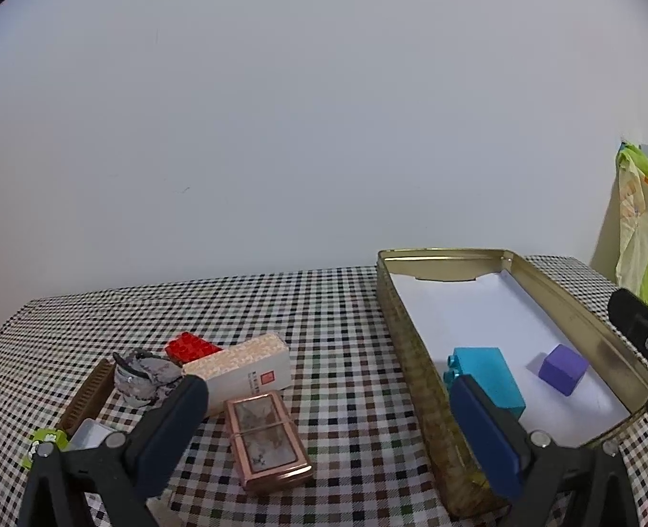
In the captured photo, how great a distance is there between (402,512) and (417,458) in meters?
0.039

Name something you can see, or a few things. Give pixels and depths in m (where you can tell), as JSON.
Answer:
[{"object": "beige box", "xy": [241, 371], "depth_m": 0.180}, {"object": "small white box", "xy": [90, 436]}, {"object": "purple block", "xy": [563, 369], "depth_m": 0.170}, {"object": "teal brick", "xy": [489, 383]}, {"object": "gold tin tray", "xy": [412, 364], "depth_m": 0.192}, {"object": "green toy", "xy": [57, 438]}]

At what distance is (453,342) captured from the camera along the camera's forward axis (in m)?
0.248

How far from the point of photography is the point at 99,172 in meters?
0.336

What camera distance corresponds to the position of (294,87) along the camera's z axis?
32.7 centimetres

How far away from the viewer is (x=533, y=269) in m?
0.295

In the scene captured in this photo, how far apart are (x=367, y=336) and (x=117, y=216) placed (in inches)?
15.62

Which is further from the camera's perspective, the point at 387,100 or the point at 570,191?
the point at 570,191

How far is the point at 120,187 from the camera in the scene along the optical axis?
1.152ft

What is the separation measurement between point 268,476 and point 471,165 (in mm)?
447

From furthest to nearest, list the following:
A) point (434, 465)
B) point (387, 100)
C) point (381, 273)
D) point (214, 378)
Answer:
point (387, 100), point (381, 273), point (214, 378), point (434, 465)

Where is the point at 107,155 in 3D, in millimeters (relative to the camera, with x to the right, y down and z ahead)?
(-320, -169, 329)

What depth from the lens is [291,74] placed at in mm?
319

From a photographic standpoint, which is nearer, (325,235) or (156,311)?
(156,311)

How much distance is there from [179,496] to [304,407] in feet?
0.361

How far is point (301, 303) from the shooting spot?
331 mm

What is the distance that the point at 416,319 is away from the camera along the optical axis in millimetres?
282

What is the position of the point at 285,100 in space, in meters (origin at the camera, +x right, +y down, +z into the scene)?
(-0.050, -0.210, 0.334)
